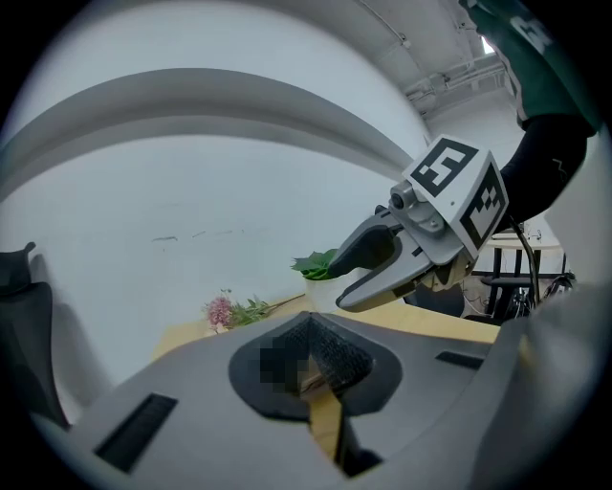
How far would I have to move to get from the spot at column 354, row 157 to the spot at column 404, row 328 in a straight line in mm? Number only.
822
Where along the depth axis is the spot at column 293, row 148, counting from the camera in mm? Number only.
522
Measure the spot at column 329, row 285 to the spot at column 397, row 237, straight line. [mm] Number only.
236
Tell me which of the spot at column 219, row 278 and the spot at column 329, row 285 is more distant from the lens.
spot at column 219, row 278
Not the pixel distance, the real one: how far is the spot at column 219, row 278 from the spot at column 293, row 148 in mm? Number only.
543
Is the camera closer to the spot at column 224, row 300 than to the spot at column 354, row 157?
yep
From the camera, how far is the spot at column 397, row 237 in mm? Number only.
126
